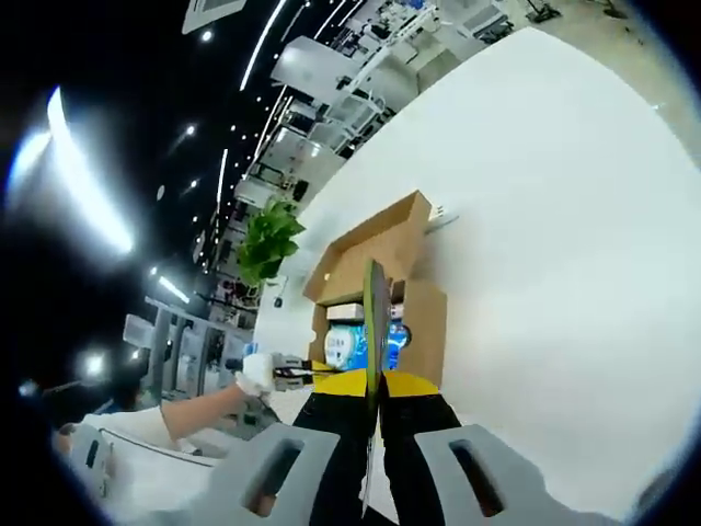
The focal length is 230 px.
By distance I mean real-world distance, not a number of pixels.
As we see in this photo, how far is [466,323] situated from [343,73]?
552.8 cm

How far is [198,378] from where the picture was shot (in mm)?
1796

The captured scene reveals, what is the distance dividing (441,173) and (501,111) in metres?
0.211

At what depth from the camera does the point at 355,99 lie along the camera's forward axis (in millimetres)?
2213

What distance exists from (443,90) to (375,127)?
8.354 feet

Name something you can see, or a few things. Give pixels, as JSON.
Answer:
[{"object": "thin upright cardboard panel", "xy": [376, 319]}]

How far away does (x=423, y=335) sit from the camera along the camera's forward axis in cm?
30.1

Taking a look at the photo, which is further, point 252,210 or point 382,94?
point 252,210

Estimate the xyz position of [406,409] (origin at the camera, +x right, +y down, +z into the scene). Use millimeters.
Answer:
(14, 53, 74)

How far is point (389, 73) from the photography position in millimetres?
2165

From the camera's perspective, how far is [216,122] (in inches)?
113.43

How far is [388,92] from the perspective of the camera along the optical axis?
7.662 ft

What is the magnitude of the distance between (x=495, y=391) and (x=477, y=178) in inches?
14.17

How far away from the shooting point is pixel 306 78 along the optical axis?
3794 mm

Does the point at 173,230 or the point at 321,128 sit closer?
the point at 321,128

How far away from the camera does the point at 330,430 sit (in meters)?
0.061

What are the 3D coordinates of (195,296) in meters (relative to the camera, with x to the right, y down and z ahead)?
(-2.138, 0.360, 2.252)
